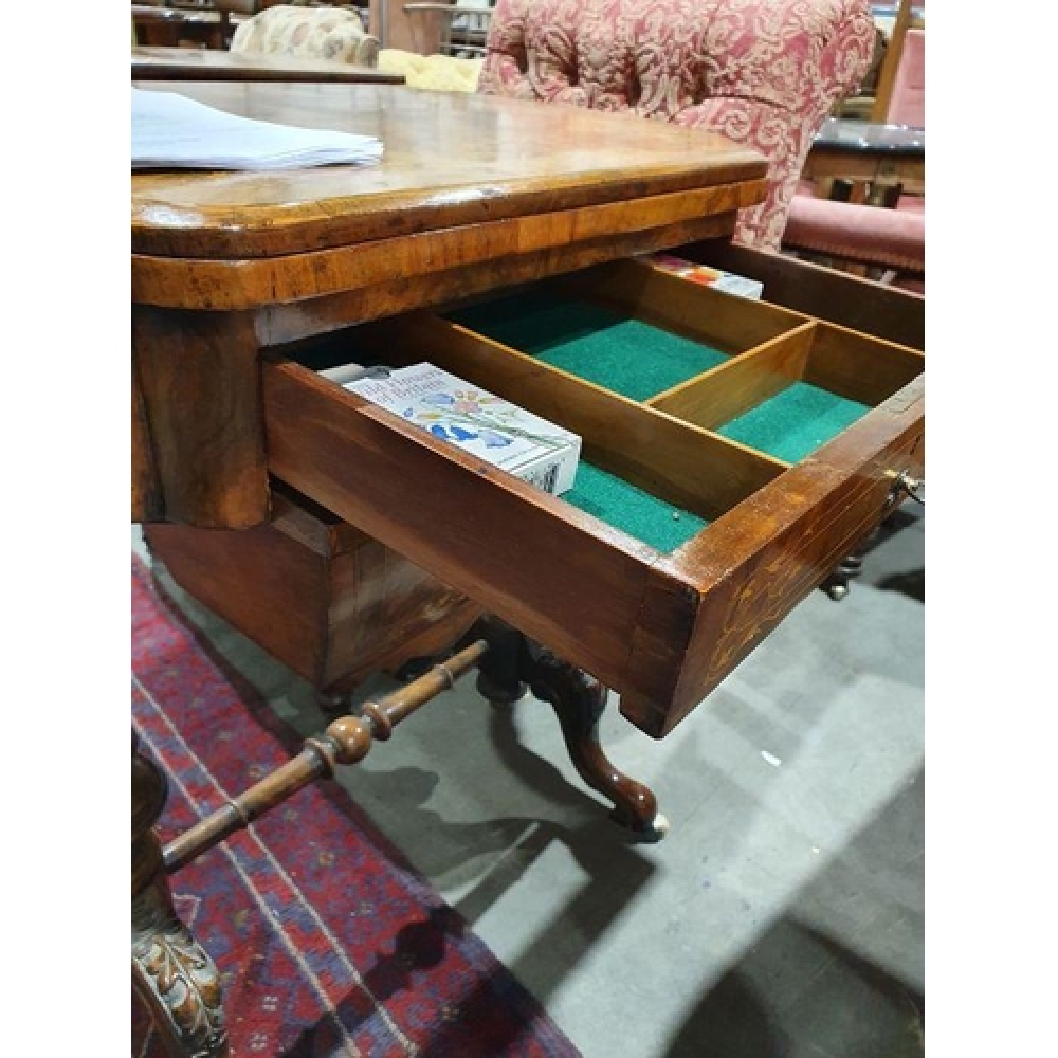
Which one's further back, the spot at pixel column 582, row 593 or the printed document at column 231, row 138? printed document at column 231, row 138
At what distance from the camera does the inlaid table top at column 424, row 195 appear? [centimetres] 92.7
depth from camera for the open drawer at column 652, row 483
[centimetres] 95.9
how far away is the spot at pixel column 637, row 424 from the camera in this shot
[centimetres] 94.1
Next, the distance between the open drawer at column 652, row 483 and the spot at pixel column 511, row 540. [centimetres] 20.8
